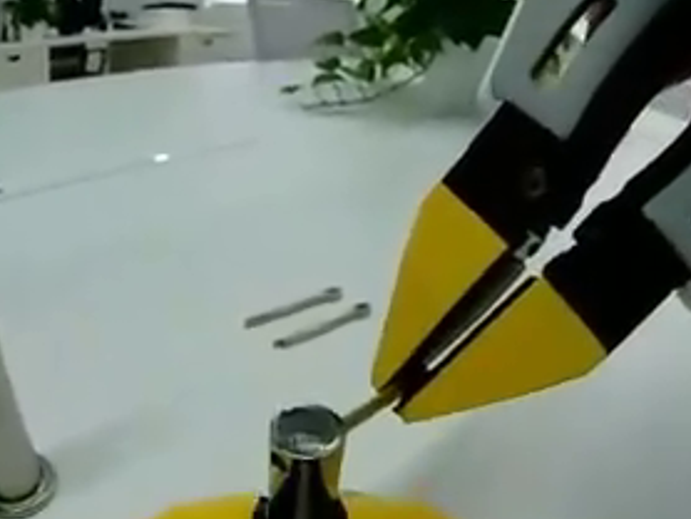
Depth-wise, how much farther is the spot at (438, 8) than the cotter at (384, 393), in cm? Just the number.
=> 57.0
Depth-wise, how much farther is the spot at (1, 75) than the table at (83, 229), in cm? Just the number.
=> 176.3
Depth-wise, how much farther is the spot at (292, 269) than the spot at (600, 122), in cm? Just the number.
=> 18.0
